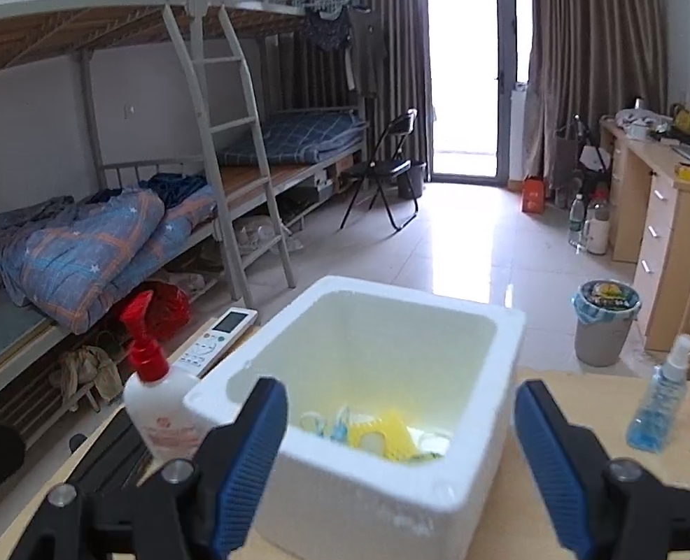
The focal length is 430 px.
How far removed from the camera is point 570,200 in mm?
2800

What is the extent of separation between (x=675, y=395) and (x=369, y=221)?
275.5cm

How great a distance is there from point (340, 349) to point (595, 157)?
2.784m

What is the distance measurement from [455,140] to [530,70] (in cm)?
93.9

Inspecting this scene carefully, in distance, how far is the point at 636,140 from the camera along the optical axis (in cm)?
183.5

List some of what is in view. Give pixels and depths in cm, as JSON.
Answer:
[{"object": "white foam box", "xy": [371, 505], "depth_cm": 19.0}]

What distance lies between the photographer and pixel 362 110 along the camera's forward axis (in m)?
3.438

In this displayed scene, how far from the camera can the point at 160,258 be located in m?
1.575

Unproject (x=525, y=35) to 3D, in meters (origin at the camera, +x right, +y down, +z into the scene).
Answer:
(1.412, -2.016, 2.864)

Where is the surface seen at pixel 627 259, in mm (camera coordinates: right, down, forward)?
(1627, -120, 2101)

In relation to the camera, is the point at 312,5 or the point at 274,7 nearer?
the point at 274,7

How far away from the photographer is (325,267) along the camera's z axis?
2424mm

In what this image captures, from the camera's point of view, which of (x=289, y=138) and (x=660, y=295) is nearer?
(x=660, y=295)

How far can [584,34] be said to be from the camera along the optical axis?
251.7cm

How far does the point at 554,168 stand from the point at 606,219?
76.1cm

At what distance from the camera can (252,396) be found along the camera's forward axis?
108 mm

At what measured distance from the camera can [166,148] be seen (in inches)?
108.14

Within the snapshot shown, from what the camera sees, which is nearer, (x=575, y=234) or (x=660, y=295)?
(x=660, y=295)
